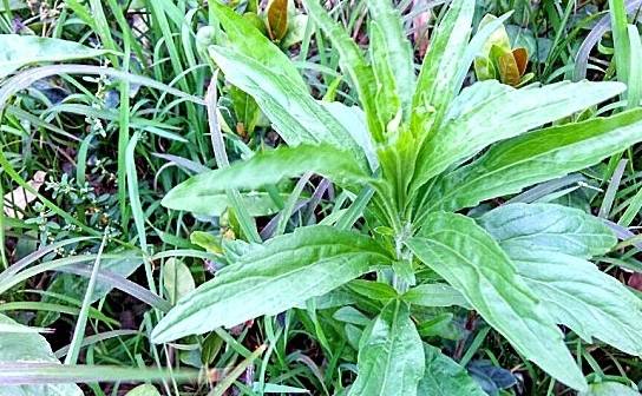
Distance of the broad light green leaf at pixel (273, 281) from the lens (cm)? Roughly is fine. That's 45 cm.
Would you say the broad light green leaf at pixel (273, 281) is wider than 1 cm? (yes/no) Yes
